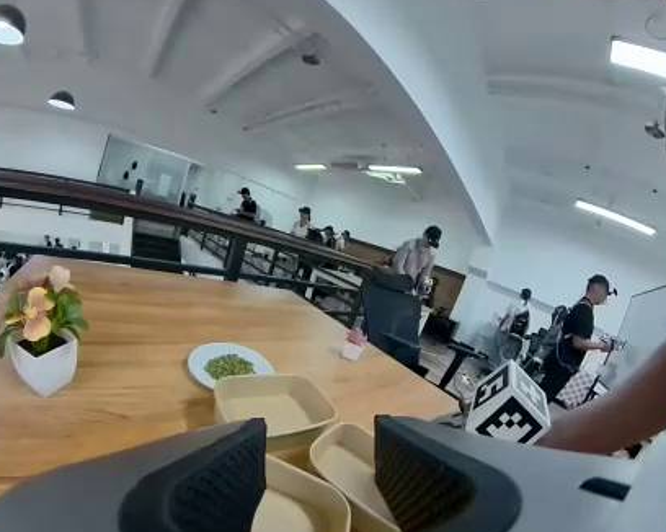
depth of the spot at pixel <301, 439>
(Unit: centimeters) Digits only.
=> 27.6
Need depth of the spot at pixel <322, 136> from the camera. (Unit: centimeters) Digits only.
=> 509.4
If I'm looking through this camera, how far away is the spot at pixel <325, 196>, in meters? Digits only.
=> 5.608
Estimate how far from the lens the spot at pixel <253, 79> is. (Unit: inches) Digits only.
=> 147.2
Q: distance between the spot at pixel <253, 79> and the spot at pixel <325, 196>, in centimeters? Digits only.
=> 281.0
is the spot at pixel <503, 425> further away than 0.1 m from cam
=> Yes
